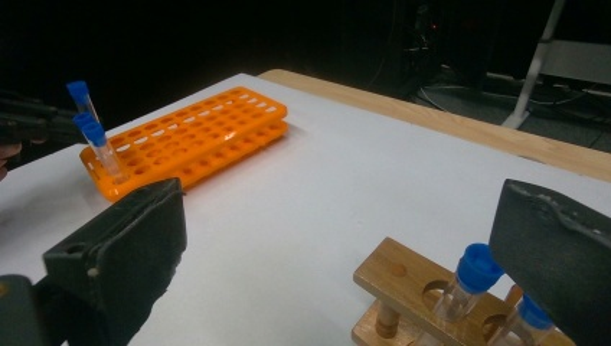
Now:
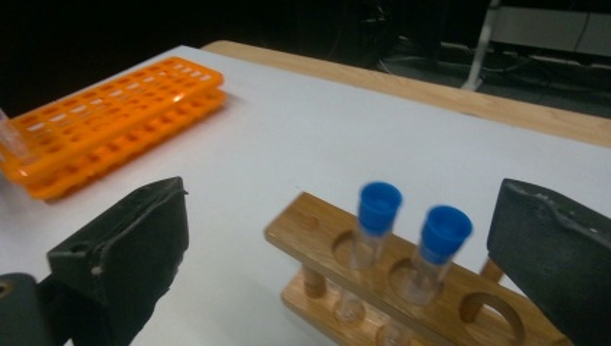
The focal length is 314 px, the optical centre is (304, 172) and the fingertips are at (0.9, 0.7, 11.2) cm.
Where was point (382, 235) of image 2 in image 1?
[478, 293]
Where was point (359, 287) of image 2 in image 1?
[450, 337]
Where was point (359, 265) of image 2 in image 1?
[450, 317]
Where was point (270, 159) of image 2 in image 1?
[331, 192]
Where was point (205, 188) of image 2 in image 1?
[271, 216]
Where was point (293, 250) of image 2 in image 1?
[384, 295]
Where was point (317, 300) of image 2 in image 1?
[388, 340]
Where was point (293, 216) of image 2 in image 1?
[380, 261]
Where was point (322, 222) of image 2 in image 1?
[408, 269]
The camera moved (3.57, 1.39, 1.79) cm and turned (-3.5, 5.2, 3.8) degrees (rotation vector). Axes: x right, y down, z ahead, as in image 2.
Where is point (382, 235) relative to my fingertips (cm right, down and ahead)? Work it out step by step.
Same point in image 1: (478, 293)
Lens distortion: small
With the camera's turn undone = (478, 293) rotated by (3.5, -5.2, -3.8) degrees = (446, 257)
Parallax in x = 446 - 382 = 64 px
Pixels from centre = 446 - 304 = 142 px
Depth = (focal length * move right - pixels from centre * move ahead) / parallax = (314 * 3.57 - 142 * 1.79) / 64 = (1120.98 - 254.18) / 64 = 866.8 / 64 = 13.5 cm
Right of the camera = (x - centre x) * depth / focal length = (382 - 304) * 13.5 / 314 = 3.4 cm
Down from the camera = (y - centre y) * depth / focal length = (235 - 172) * 13.5 / 314 = 2.7 cm
Offset = (right, down, depth) - fingertips = (3.4, 2.7, 13.5) - (0.9, 0.7, 11.2) = (2.5, 2.0, 2.3) cm
Would closing now pinch that exact spot? no
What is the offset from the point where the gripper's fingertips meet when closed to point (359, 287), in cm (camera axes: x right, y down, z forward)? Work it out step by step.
Same point in image 1: (450, 337)
Lens distortion: small
With the camera's turn undone = (450, 337) rotated by (3.5, -5.2, -3.8) degrees = (422, 299)
Parallax in x = 422 - 359 = 63 px
Pixels from centre = 422 - 304 = 118 px
Depth = (focal length * move right - pixels from centre * move ahead) / parallax = (314 * 3.57 - 118 * 1.79) / 63 = (1120.98 - 211.22) / 63 = 909.76 / 63 = 14.4 cm
Right of the camera = (x - centre x) * depth / focal length = (359 - 304) * 14.4 / 314 = 2.5 cm
Down from the camera = (y - centre y) * depth / focal length = (287 - 172) * 14.4 / 314 = 5.3 cm
Offset = (right, down, depth) - fingertips = (2.5, 5.3, 14.4) - (0.9, 0.7, 11.2) = (1.6, 4.6, 3.2) cm
Would closing now pinch that exact spot? no
